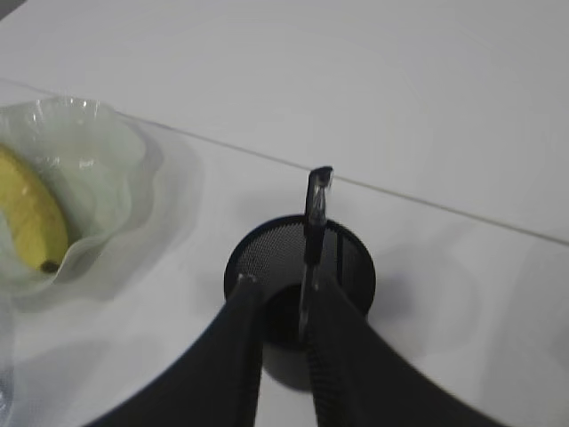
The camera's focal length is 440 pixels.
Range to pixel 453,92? Pixel 453,92 sits about 45.3cm away.
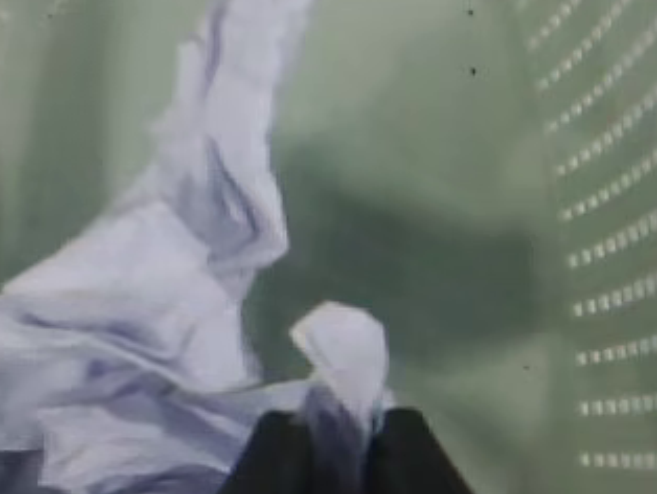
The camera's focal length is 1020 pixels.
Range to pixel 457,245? Pixel 457,245 sits about 23.1cm away.
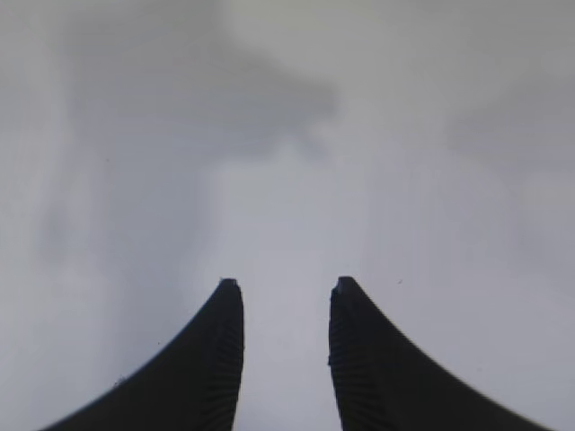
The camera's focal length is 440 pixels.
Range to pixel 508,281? Pixel 508,281 sits about 30.6cm away.
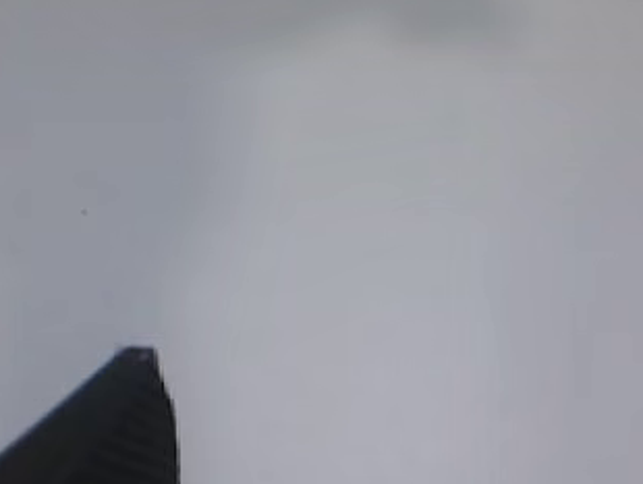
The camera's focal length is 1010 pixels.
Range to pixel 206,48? Pixel 206,48 sits about 27.5cm away.
